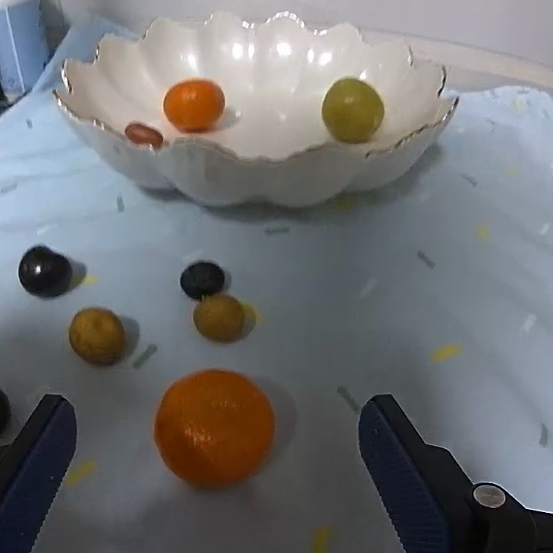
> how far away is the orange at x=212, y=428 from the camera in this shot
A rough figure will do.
156 millimetres
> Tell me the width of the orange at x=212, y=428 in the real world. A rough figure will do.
44 millimetres
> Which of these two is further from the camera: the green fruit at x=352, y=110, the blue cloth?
the green fruit
